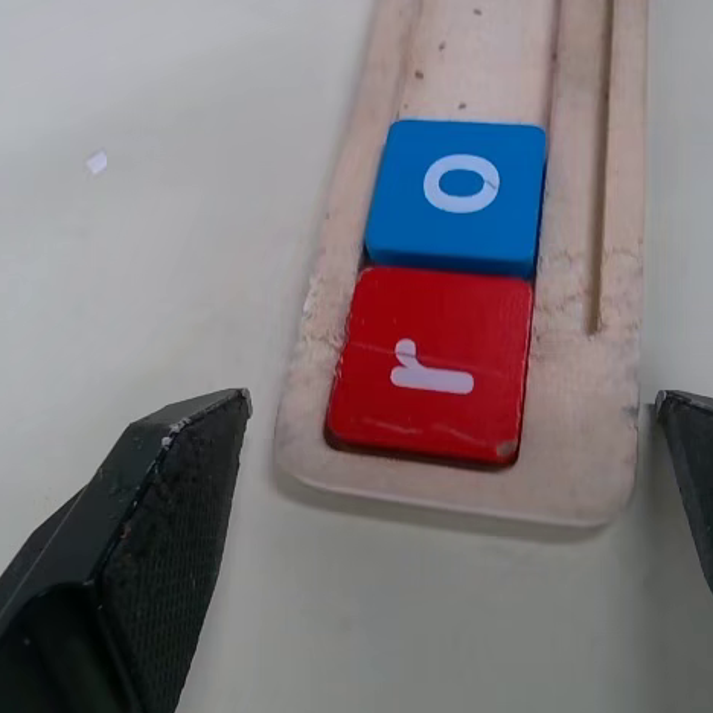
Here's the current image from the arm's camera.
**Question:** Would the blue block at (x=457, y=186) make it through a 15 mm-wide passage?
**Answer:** no

